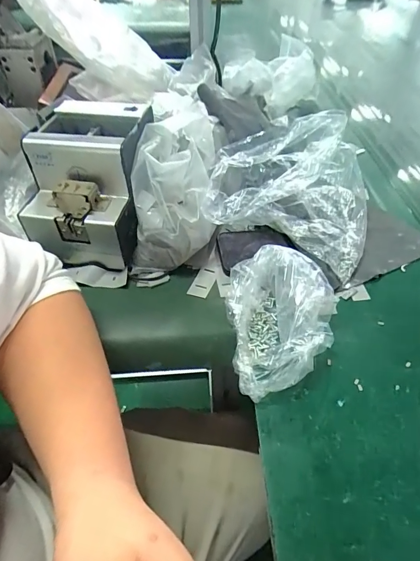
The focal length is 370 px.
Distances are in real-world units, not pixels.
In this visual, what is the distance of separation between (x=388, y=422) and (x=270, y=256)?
20.6 centimetres

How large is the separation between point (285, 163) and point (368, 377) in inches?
12.16

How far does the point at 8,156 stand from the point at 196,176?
0.24 metres

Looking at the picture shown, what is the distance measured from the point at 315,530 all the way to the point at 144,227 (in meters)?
0.34

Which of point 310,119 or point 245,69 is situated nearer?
point 310,119

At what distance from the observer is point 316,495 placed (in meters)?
0.31

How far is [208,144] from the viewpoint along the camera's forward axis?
0.51 m

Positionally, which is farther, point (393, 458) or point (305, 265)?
point (305, 265)

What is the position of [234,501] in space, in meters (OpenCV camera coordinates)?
(0.032, 0.280, 0.467)

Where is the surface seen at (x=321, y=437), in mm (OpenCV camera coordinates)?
(103, 145, 342)

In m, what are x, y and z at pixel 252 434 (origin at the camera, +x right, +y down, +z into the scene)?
(0.060, 0.213, 0.513)

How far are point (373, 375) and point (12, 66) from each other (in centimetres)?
66.8

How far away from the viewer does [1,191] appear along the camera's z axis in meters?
0.49

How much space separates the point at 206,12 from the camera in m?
0.69

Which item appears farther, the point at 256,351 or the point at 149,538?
the point at 256,351

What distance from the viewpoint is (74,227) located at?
17.46 inches

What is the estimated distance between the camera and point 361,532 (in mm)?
292

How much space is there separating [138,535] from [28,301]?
20.0cm

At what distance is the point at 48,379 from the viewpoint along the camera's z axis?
11.27 inches

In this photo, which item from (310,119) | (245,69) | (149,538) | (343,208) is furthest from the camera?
(245,69)

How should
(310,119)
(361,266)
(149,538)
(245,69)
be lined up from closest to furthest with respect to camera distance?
(149,538), (310,119), (361,266), (245,69)

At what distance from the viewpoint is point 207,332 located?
41.9 centimetres

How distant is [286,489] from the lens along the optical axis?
1.024ft
